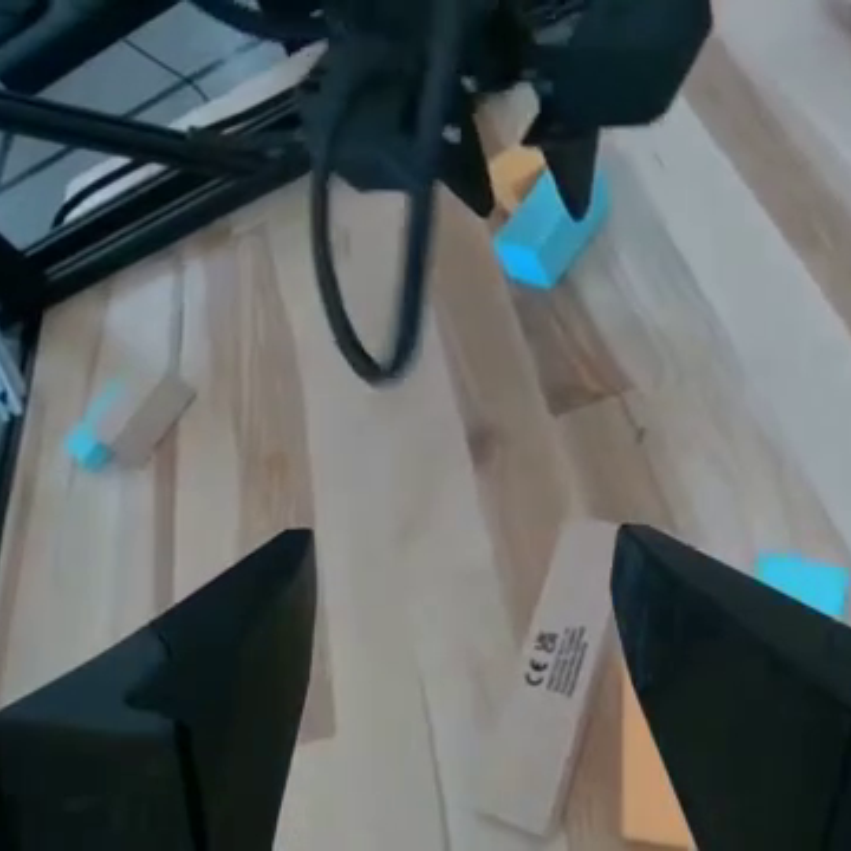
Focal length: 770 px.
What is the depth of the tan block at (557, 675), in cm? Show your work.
Real size ≈ 2.9 cm
Edge pixels: (517, 663), (590, 685)
Apparent size = sqrt((590 - 517)^2 + (685 - 663)^2) = 76 px
Depth = focal length * real size / apparent size = 770 * 2.9 / 76 = 29.4 cm
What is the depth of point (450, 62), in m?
0.267
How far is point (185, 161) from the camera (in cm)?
55.5
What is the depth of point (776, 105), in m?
0.414
